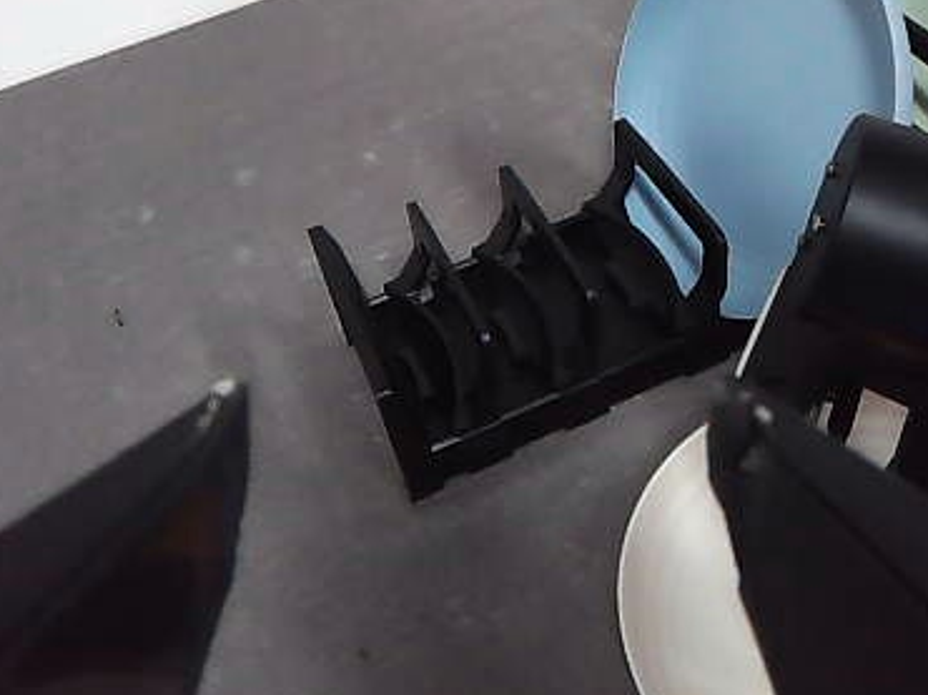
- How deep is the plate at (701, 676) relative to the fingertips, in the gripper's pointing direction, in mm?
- 240mm
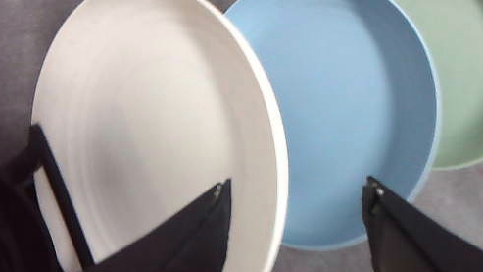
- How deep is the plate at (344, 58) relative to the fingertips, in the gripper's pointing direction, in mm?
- 211mm
